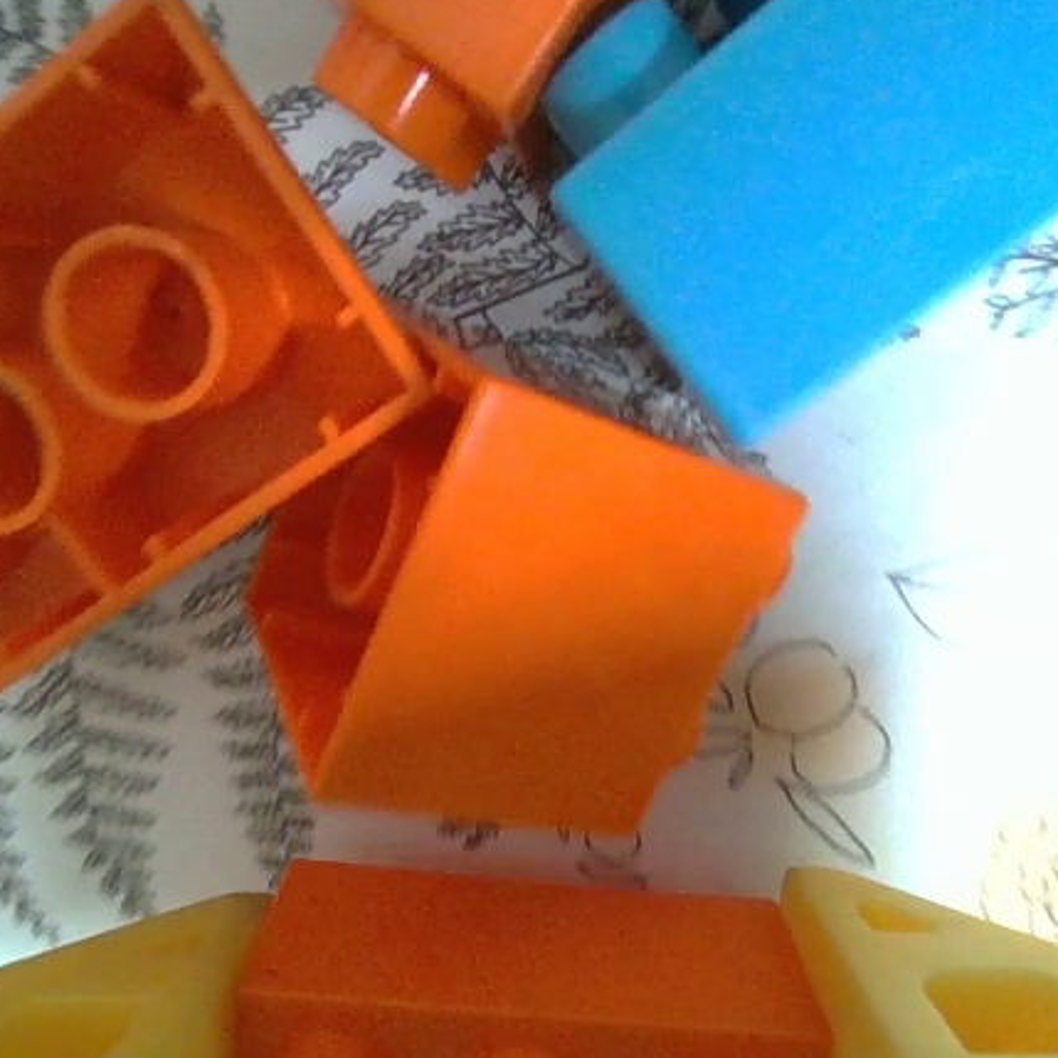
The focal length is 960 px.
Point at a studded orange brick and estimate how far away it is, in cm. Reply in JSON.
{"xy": [519, 958], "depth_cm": 8.0}
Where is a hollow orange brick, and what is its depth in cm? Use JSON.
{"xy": [53, 405], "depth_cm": 6.5}
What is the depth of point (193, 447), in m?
0.075
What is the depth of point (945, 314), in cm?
8.3
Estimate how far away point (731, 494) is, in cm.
7.0
